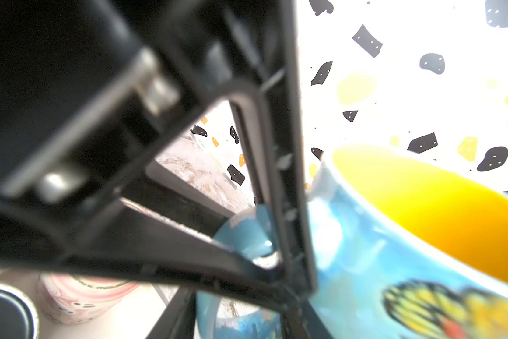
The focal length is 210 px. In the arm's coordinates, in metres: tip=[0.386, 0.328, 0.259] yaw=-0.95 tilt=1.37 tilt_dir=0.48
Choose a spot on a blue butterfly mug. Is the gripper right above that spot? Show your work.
Blue butterfly mug: pixel (455, 305)
Spot straight below the gripper: (236, 284)
Error right in the picture ≈ 0.016 m
Error up in the picture ≈ -0.022 m
Picture right, in the arm's axes = (cos(yaw), sin(yaw)) = (cos(-0.95), sin(-0.95)) = (0.582, -0.813)
Picture up, in the arm's axes = (-sin(yaw), cos(yaw)) = (0.813, 0.582)
Move = error right × picture right + error up × picture up = 0.016 × (0.582, -0.813) + (-0.022) × (0.813, 0.582) = (-0.009, -0.026) m
Goal = tip + move = (0.386, 0.328) + (-0.009, -0.026) = (0.377, 0.302) m
Distance to move = √((-0.009)² + (-0.026)²) = 0.028 m
Lined up (within 0.02 m)? 0.028 ≥ 0.02, so no
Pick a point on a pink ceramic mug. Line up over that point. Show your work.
Pink ceramic mug: pixel (78, 298)
Spot straight below the gripper: (236, 284)
Error right in the picture ≈ -0.054 m
Error up in the picture ≈ 0.019 m (measured in the arm's xy plane; from this camera angle, the point appears below the landing spot)
Picture right, in the arm's axes = (cos(yaw), sin(yaw)) = (cos(-0.95), sin(-0.95)) = (0.582, -0.813)
Picture up, in the arm's axes = (-sin(yaw), cos(yaw)) = (0.813, 0.582)
Move = error right × picture right + error up × picture up = -0.054 × (0.582, -0.813) + 0.019 × (0.813, 0.582) = (-0.016, 0.055) m
Goal = tip + move = (0.386, 0.328) + (-0.016, 0.055) = (0.370, 0.383) m
Distance to move = √((-0.016)² + 0.055²) = 0.057 m
Lined up already (within 0.02 m)? 0.057 ≥ 0.02, so no
